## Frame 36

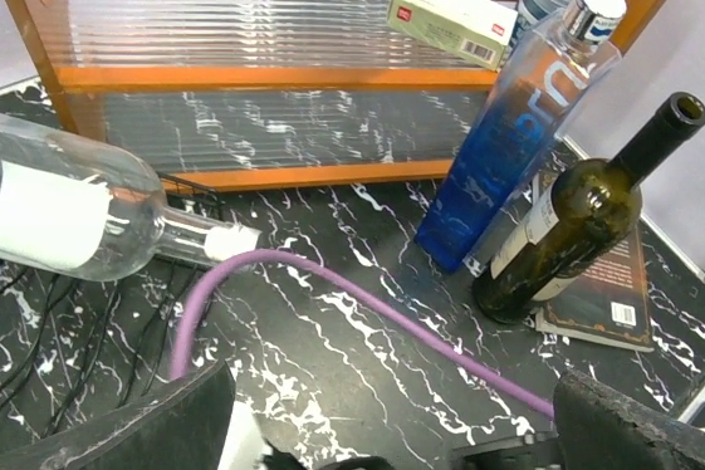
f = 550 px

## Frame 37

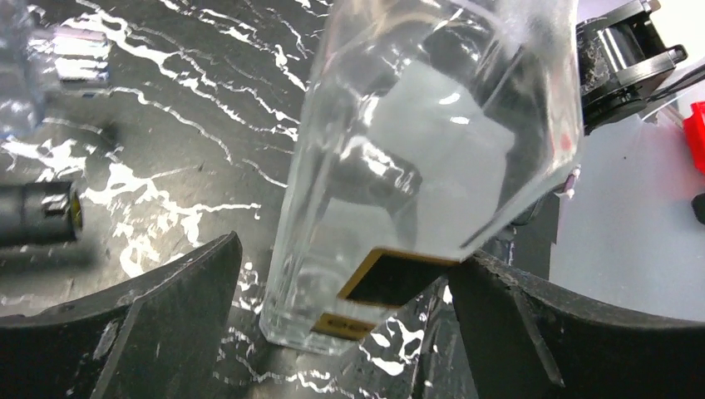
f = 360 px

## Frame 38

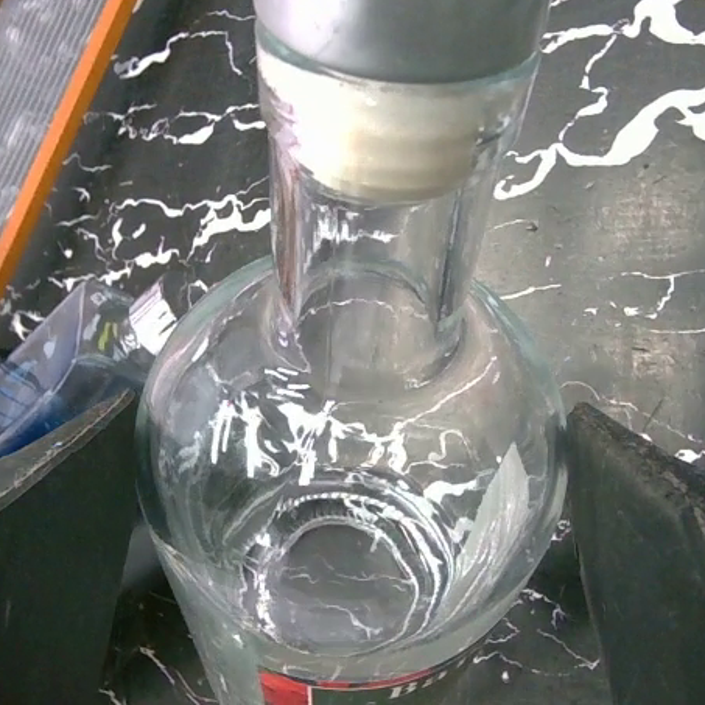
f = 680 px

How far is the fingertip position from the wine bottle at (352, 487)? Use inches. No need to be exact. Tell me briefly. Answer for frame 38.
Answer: About 2 inches straight-line.
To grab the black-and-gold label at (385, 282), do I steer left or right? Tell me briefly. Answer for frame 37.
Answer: Right, I think.
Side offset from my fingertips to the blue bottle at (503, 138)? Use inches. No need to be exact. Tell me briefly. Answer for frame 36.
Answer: Estimate: 3 inches to the right.
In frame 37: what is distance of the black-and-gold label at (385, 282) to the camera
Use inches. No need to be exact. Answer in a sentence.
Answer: I'd estimate 5 inches.
